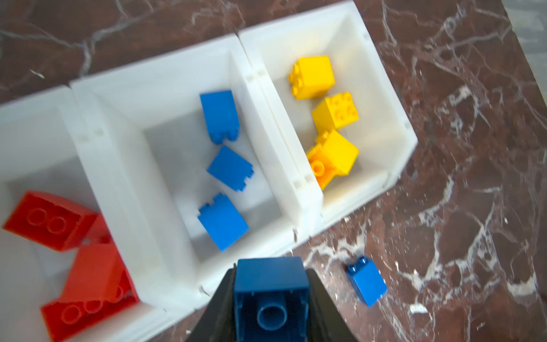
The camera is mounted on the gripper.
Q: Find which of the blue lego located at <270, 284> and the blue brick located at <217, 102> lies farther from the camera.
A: the blue brick
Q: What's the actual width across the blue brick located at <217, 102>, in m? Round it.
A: 0.03 m
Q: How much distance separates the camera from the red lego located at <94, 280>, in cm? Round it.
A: 15 cm
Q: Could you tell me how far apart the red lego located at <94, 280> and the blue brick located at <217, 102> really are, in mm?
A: 170 mm
